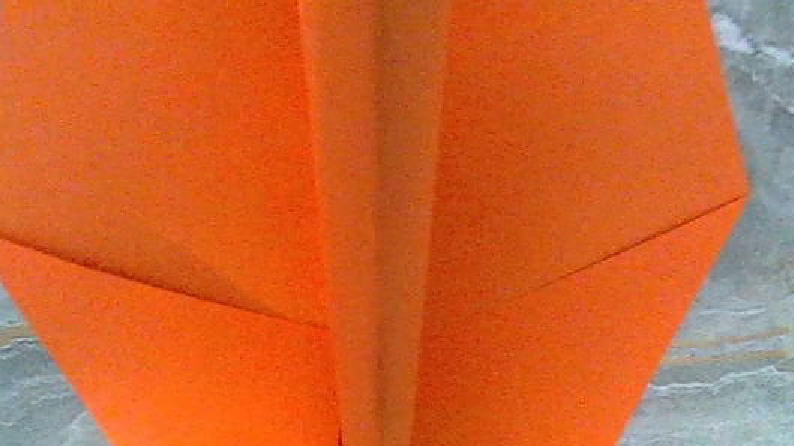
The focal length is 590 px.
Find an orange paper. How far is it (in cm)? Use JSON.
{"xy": [491, 153], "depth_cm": 7.9}
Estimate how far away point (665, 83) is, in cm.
7.8
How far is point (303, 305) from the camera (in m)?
0.083
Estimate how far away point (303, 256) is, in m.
0.081
